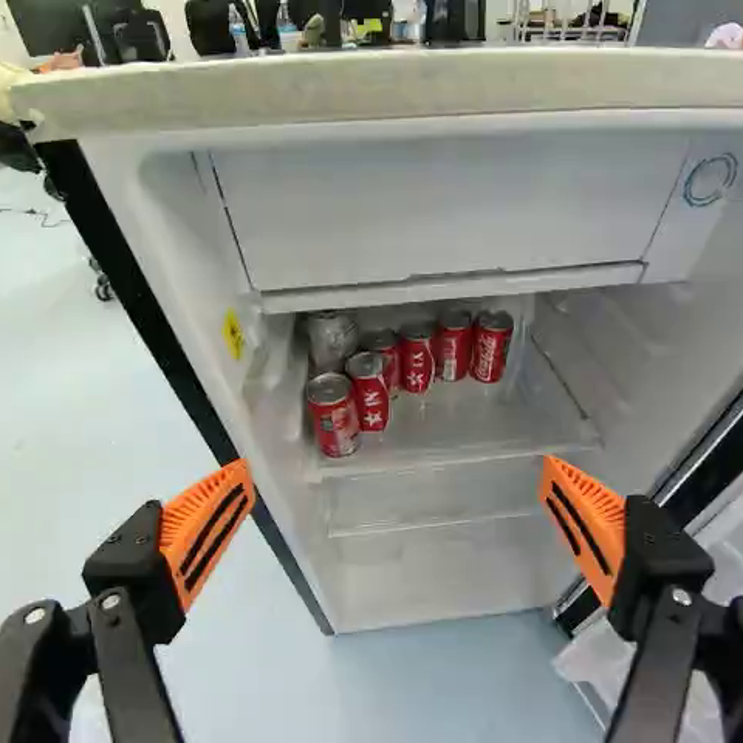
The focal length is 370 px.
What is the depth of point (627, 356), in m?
0.427
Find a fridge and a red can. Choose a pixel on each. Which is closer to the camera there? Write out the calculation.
Fridge: at (663, 208), depth ≈ 28.6 cm
Red can: at (328, 390), depth ≈ 43.7 cm
Depths: 28.6 < 43.7
Closer to the camera: fridge
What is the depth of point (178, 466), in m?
0.952
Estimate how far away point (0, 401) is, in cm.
115.3
